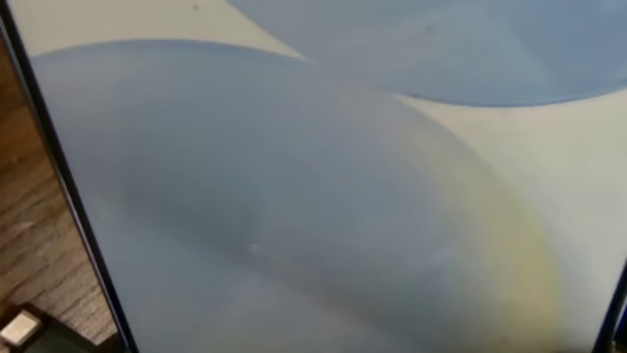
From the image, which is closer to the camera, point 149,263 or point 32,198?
point 149,263

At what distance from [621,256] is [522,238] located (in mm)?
14

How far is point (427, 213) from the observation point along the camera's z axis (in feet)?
0.230

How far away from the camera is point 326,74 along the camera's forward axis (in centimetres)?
6.2

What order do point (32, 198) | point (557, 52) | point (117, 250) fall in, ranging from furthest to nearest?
1. point (32, 198)
2. point (117, 250)
3. point (557, 52)

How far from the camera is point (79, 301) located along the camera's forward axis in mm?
157

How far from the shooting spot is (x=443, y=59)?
0.196 feet

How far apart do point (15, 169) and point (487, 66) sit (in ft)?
0.377

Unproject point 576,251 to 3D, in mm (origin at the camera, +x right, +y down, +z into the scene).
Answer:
(35, 10, 70)

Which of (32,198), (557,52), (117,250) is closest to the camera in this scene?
(557,52)

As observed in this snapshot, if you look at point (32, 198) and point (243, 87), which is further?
point (32, 198)

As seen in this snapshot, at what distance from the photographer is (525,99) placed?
2.40 inches

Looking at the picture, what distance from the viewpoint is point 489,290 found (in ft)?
0.247

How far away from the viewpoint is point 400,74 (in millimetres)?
61

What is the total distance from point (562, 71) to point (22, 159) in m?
0.121

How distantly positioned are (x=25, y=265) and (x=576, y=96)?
0.438 ft

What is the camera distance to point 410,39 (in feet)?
0.194

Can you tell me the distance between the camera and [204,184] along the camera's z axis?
2.78 inches

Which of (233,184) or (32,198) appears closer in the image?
(233,184)

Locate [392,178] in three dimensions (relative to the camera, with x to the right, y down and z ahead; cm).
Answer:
(1.0, 0.0, 6.8)

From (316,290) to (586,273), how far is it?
3.8 cm

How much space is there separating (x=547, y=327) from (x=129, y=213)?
61 millimetres

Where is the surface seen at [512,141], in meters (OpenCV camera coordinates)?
(0.024, -0.004, 0.064)
